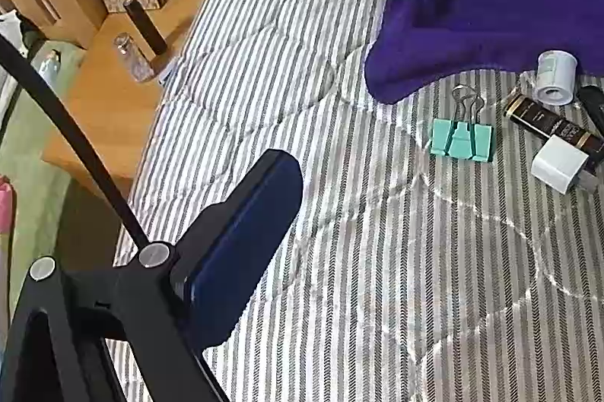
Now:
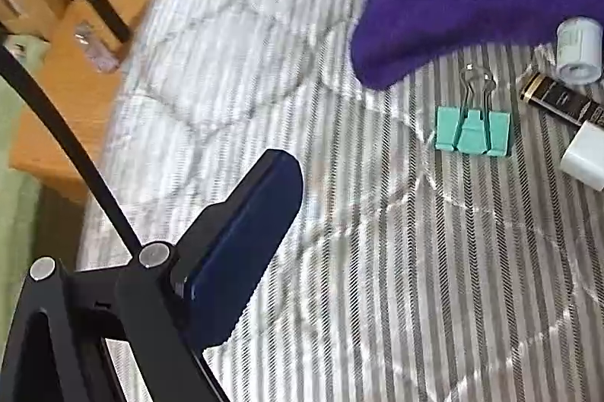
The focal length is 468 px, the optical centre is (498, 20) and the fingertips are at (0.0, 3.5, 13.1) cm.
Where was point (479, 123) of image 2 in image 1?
[466, 134]
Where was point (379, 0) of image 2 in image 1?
[391, 29]
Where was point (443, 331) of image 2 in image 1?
[425, 301]
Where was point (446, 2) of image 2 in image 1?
[449, 33]
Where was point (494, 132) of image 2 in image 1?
[479, 141]
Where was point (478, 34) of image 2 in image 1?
[475, 60]
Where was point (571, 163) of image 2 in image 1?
[540, 170]
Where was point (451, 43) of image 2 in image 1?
[451, 67]
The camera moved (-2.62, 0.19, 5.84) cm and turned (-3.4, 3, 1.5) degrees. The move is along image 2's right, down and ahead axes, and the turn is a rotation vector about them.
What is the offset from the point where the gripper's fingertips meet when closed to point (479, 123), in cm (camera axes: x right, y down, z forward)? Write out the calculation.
Match in image 1: (466, 134)
Lens distortion: small
With the camera's turn undone = (466, 134) rotated by (3.4, -3, -1.5) degrees = (444, 107)
Shift in x = 444 - 479 = -35 px
Pixels from centre = 444 - 498 = -54 px
Depth = (focal length * move right - pixels from centre * move ahead) / shift = (468 * (-2.62) - (-54) * 5.84) / (-35) = (-1226.16 - (-315.36)) / (-35) = -910.8 / (-35) = 26.0 cm
Right of the camera ≈ -1.1 cm
Down from the camera ≈ 5.9 cm
From the fingertips = (right, down, depth) - fingertips = (-1.1, 5.9, 26.0) - (0.0, 3.5, 13.1) = (-1.1, 2.4, 12.9) cm
Between the fingers? no
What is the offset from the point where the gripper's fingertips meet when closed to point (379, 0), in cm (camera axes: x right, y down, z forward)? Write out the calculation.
Match in image 1: (391, 29)
Lens distortion: too large to triangulate
Estimated depth ≈ 29.9 cm
Right of the camera ≈ -7.8 cm
Down from the camera ≈ -1.3 cm
From the fingertips = (right, down, depth) - fingertips = (-7.8, -1.3, 29.9) - (0.0, 3.5, 13.1) = (-7.8, -4.8, 16.8) cm
Between the fingers? no
